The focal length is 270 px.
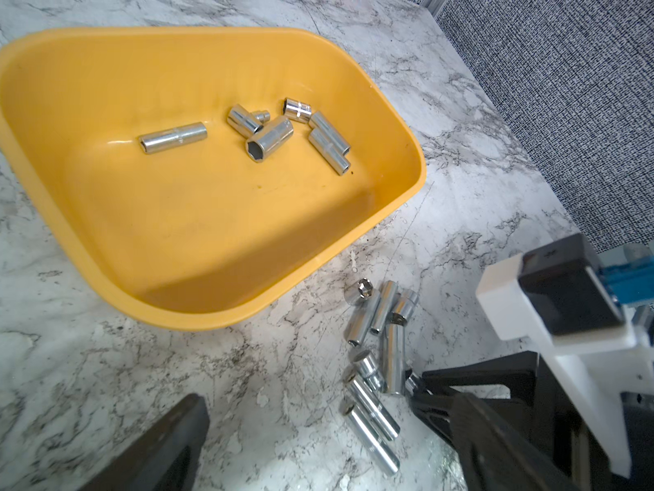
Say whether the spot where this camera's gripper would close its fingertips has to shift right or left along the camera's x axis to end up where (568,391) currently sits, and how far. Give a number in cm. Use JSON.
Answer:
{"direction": "right", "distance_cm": 10.0}

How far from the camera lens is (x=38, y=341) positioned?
0.128 m

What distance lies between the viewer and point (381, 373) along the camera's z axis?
198 millimetres

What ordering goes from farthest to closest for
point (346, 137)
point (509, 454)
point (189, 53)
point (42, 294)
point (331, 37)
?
point (331, 37)
point (346, 137)
point (189, 53)
point (42, 294)
point (509, 454)

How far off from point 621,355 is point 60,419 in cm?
23.8

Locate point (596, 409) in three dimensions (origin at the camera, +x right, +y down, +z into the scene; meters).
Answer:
(0.109, 0.062, 0.111)

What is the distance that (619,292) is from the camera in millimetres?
100

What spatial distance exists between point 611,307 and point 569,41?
606 mm

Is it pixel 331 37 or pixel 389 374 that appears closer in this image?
pixel 389 374

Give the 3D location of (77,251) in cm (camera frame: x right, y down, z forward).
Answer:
(-8.9, 0.2, 9.7)

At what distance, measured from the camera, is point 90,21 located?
21.3 cm

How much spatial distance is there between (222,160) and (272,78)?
0.277 ft

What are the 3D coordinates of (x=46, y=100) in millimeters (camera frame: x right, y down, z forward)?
(-138, -67, 135)

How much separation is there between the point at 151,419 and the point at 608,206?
0.685 m

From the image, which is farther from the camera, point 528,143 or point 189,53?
point 528,143

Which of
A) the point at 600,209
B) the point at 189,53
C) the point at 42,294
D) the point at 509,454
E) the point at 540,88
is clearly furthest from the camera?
the point at 540,88

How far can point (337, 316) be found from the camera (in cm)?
20.4

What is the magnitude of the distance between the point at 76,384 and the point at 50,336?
0.025 m

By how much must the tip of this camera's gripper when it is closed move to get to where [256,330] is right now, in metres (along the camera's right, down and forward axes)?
(-0.044, -0.001, 0.079)

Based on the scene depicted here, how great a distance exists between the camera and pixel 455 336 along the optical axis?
0.250 meters

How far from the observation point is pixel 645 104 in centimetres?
43.2

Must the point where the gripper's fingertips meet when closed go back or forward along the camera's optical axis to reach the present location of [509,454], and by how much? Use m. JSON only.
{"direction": "back", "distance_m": 0.029}

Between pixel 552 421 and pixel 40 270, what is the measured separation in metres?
0.257

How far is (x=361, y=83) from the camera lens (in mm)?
243

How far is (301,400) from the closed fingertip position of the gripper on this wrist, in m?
0.086

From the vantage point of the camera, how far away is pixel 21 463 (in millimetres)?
111
